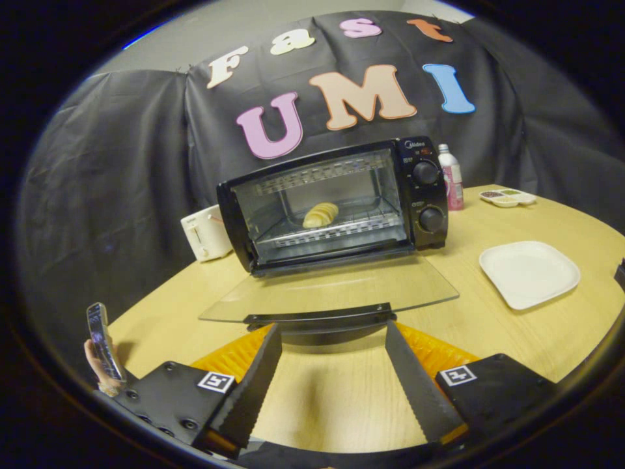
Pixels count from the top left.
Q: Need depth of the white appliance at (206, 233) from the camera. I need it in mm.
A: Roughly 565 millimetres.
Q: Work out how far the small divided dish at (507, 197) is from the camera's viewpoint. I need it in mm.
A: Approximately 400 millimetres.
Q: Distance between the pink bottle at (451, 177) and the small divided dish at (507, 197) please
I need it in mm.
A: Roughly 203 millimetres.
